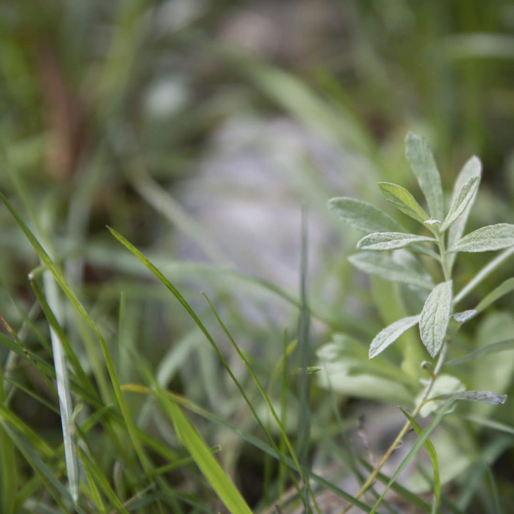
deeper of the green leaf near 457,188 and point 354,510 ... point 354,510
point 497,380 to the green leaf near 457,188 dist ... 7 centimeters
point 497,380 distance from viewpoint ... 23 centimeters
distance point 392,304 to point 354,510 ... 7 centimeters
point 392,304 depth ... 22 centimeters
